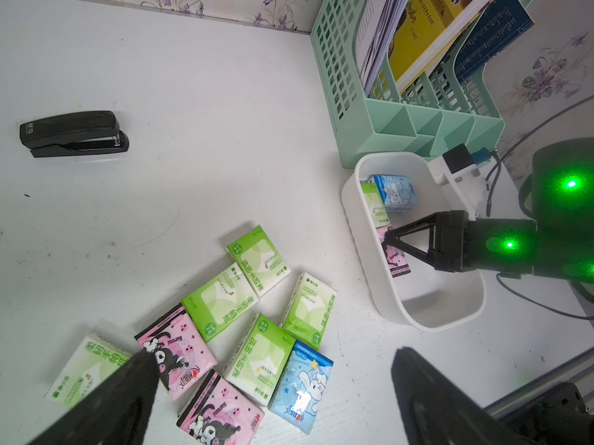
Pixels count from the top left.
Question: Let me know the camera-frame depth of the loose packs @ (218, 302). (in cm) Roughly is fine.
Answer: Maybe 28cm.

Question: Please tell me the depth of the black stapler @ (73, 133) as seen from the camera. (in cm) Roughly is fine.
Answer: 27cm, roughly.

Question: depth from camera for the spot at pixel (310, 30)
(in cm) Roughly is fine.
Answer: It's 59cm away.

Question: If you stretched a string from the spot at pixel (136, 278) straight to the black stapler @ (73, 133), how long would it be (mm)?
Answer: My estimate is 179mm.

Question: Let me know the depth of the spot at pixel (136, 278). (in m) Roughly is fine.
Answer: Roughly 0.28m from the viewpoint.

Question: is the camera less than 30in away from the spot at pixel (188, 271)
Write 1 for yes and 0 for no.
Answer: 1

